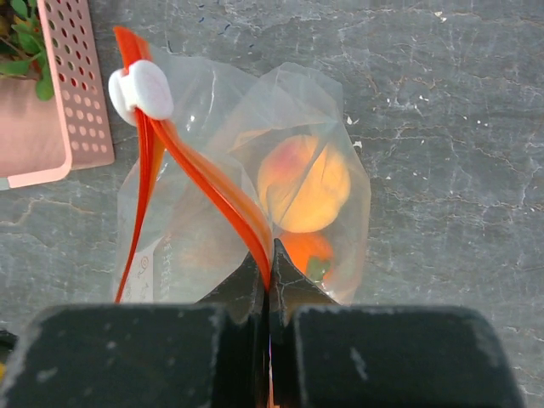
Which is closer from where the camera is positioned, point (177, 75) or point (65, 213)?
point (177, 75)

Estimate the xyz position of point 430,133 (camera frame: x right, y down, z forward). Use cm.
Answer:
(15.7, -7.1, 32.7)

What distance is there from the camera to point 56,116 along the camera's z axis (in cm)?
36.4

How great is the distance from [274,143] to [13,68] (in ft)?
0.807

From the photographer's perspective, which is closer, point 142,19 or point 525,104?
point 525,104

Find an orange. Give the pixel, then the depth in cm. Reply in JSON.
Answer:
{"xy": [308, 251], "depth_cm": 36.0}

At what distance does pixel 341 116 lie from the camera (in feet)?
1.097

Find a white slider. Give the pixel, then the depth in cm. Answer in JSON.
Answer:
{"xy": [141, 88], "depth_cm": 9.1}

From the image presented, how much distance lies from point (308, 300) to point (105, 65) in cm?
37.2

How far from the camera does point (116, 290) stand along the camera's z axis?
0.380m

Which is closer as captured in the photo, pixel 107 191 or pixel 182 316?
pixel 182 316

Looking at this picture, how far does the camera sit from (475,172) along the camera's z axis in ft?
1.072

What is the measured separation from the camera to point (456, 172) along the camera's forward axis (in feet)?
1.078

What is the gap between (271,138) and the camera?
0.362 metres

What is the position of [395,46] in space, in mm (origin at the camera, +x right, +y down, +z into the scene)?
(121, -155, 321)

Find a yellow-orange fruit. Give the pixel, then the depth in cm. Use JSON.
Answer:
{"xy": [304, 183], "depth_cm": 35.8}

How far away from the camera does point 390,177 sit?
0.335m

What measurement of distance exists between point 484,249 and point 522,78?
0.168 m

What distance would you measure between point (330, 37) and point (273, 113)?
0.093 m

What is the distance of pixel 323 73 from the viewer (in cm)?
33.1
